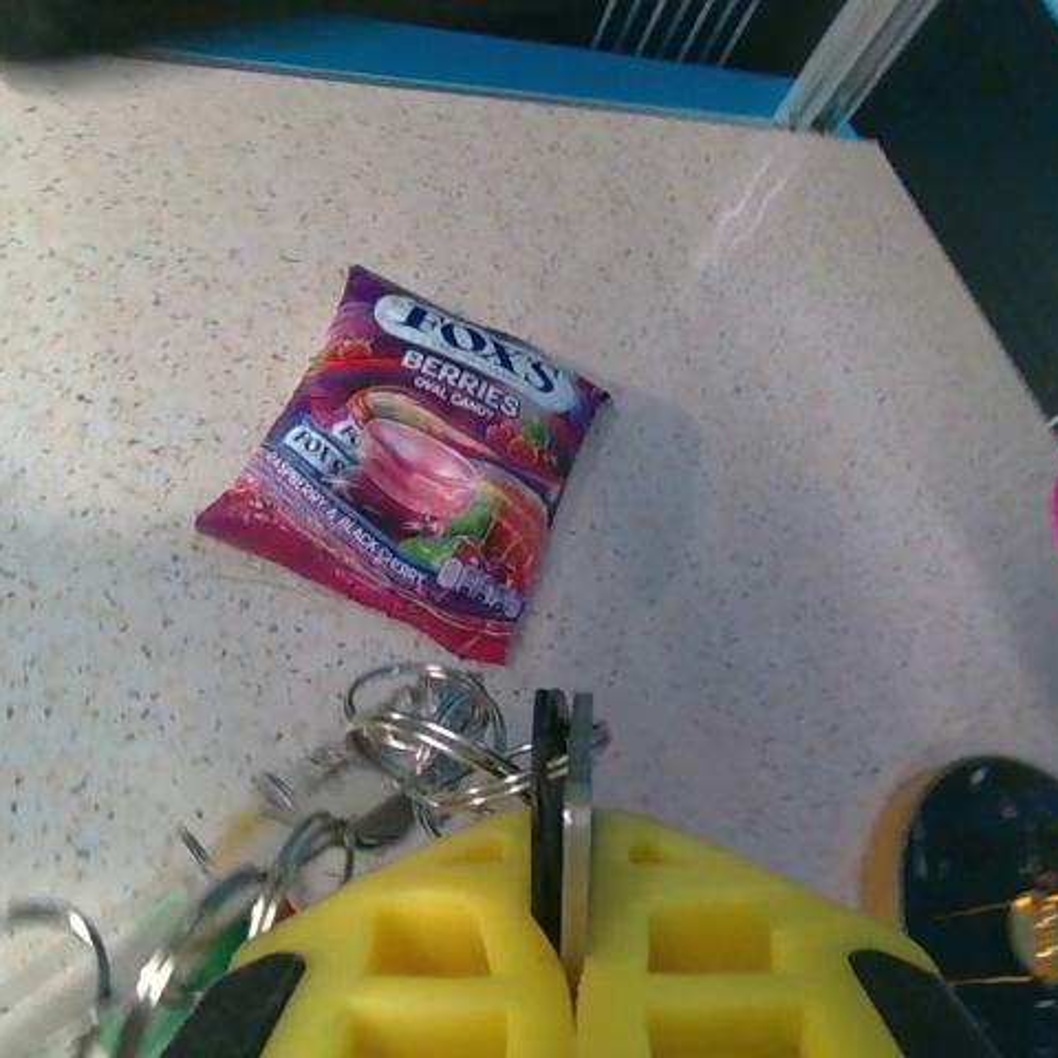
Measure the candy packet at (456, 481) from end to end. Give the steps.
Actual span ~ 11.5 cm
Opposite edges: (289, 402), (548, 525)
Span in pixels = sqrt((548 - 289)**2 + (525 - 402)**2) = 287 px
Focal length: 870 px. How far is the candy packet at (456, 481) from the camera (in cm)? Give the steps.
Depth = focal length * actual span / span in pixels = 870 * 11.5 / 287 = 34.9 cm
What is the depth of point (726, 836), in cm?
35.2
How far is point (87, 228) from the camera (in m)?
0.374
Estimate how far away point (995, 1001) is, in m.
0.337
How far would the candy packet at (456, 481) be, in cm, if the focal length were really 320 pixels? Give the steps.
Depth = focal length * actual span / span in pixels = 320 * 11.5 / 287 = 12.8 cm
